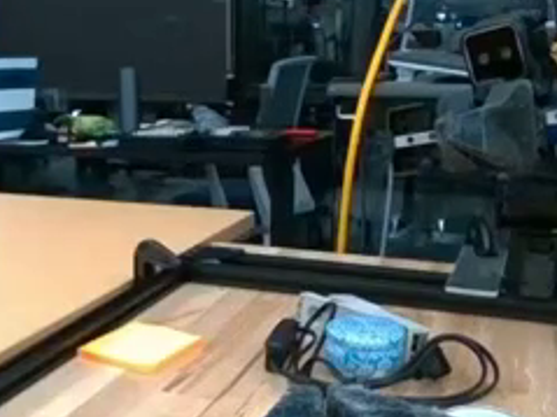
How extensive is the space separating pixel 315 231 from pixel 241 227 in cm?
134.7

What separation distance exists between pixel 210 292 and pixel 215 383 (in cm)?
22.5

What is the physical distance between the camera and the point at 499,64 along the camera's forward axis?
23.91 inches

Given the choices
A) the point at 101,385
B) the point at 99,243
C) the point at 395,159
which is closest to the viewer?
the point at 101,385

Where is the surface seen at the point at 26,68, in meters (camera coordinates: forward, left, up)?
(2.446, 0.813, 0.446)

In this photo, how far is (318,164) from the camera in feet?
8.256

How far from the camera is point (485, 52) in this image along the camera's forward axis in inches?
24.05

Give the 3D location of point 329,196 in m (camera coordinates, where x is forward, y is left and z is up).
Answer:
(2.527, -0.165, 0.032)

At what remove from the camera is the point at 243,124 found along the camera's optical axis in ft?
8.784

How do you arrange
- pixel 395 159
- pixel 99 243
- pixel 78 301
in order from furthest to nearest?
1. pixel 99 243
2. pixel 78 301
3. pixel 395 159

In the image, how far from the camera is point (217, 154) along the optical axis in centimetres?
228.2

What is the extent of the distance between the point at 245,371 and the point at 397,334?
0.122 meters

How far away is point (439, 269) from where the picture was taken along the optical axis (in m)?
0.879

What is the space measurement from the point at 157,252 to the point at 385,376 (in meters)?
0.341

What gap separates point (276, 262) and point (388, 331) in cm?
28.8

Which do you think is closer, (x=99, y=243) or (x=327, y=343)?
(x=327, y=343)

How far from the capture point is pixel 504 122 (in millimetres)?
564

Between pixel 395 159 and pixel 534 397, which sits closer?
pixel 534 397

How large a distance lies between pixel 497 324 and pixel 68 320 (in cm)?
40.7

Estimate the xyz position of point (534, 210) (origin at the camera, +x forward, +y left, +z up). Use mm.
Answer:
(709, -234, -4)

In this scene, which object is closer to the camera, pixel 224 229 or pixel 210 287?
pixel 210 287

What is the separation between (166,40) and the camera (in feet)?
10.890

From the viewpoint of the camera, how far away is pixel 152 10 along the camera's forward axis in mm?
3309
